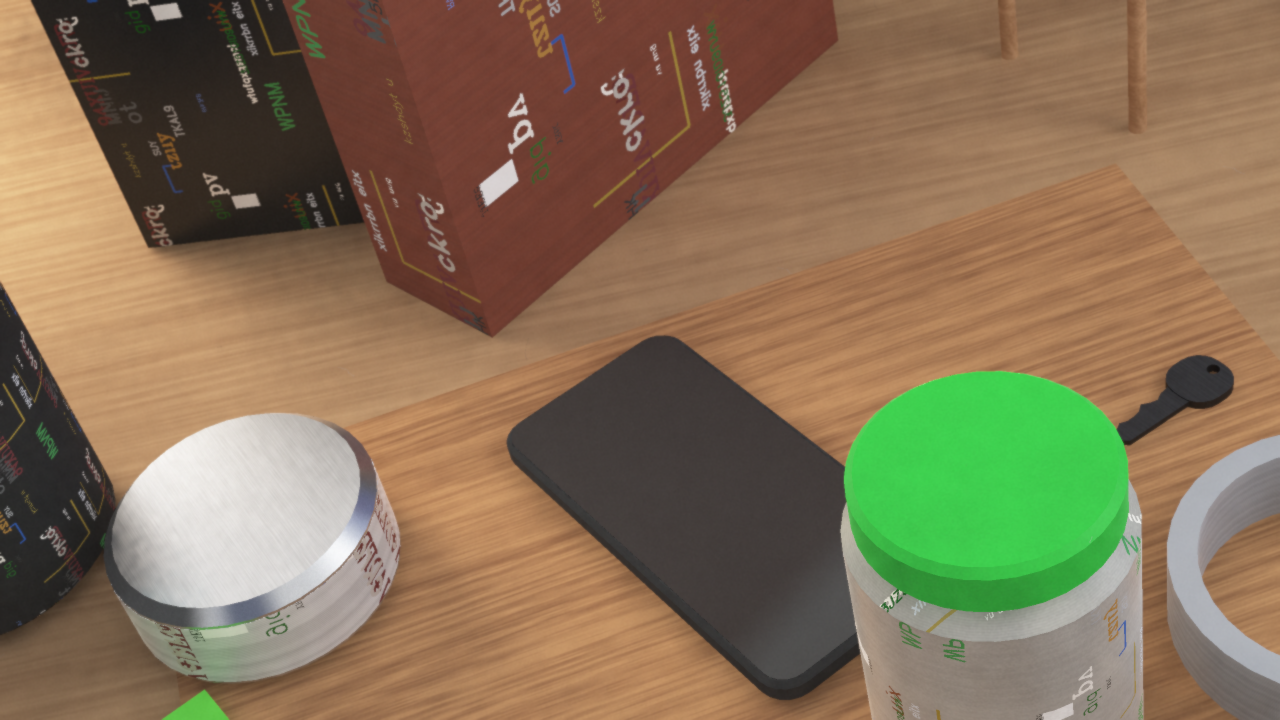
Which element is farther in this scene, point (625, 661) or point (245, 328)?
point (245, 328)

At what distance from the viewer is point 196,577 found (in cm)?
56.4

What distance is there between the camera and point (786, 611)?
0.549 meters

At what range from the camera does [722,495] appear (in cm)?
58.5

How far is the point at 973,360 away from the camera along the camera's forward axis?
0.618 metres

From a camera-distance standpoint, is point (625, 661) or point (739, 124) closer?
point (625, 661)

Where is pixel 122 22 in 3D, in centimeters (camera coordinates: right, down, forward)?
(-17.8, -11.6, 66.8)

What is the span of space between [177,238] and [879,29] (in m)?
0.282

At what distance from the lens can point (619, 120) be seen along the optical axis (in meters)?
0.674

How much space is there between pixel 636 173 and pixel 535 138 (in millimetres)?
58

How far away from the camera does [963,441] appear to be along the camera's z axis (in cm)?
44.4

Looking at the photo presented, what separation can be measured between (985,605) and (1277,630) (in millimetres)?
142

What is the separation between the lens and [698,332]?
651 mm

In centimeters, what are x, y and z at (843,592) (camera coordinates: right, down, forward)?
(5.8, 6.6, 55.0)

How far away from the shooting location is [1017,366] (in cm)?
61.2

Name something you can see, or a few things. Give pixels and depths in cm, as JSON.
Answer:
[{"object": "key", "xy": [1181, 395], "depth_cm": 58.7}, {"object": "jar", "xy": [994, 555], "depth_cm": 41.9}]

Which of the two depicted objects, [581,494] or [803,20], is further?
[803,20]

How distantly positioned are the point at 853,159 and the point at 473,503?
197mm
